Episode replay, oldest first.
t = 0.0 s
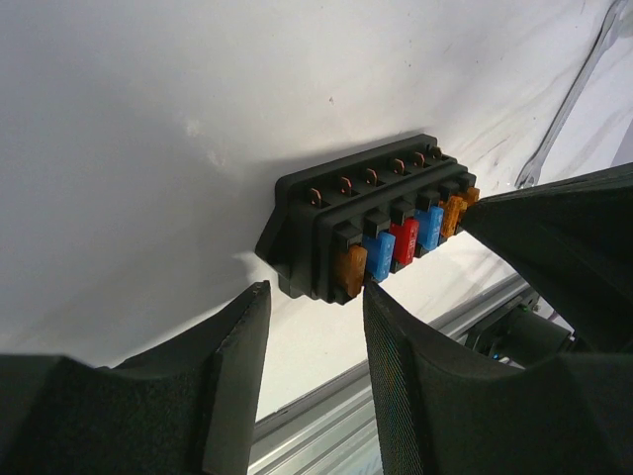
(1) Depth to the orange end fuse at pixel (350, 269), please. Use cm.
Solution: roughly 13.3 centimeters
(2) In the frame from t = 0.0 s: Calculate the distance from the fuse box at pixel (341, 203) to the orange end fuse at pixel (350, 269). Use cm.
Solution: roughly 2.4 centimeters
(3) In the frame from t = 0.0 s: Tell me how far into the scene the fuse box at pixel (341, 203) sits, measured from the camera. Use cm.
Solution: roughly 13.9 centimeters
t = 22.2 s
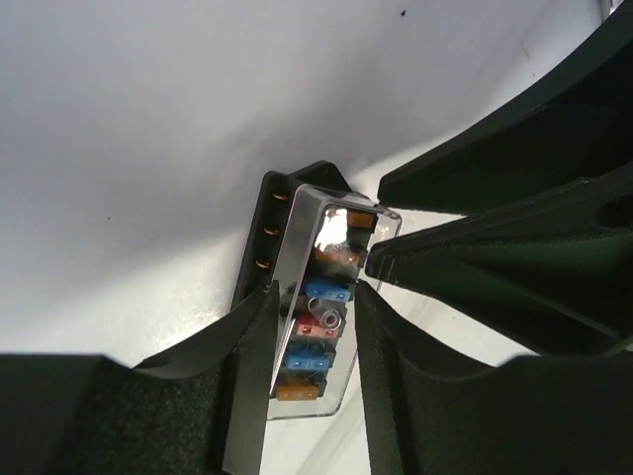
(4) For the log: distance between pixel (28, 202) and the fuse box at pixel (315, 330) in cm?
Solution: roughly 11.6 centimeters
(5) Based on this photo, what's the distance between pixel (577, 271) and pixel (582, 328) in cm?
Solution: roughly 2.5 centimeters
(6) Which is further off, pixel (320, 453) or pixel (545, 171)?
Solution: pixel (320, 453)
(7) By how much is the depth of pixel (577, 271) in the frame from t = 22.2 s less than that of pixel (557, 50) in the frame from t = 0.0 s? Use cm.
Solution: 14.8 centimeters
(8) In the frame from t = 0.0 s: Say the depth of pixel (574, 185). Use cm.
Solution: roughly 14.6 centimeters
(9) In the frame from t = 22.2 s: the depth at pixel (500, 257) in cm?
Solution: roughly 11.9 centimeters
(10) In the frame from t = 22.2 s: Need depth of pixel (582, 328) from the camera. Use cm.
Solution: roughly 12.8 centimeters
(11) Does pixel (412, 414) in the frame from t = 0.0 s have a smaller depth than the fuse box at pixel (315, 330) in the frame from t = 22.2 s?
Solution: yes
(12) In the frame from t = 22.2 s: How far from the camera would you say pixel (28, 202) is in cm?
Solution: roughly 13.6 centimeters
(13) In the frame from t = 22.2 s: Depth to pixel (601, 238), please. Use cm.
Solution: roughly 9.4 centimeters
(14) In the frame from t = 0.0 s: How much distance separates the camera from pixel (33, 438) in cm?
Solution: roughly 3.4 centimeters
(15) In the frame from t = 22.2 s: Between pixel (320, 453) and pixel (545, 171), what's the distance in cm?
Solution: roughly 19.7 centimeters
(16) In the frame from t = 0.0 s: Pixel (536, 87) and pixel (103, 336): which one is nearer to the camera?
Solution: pixel (103, 336)
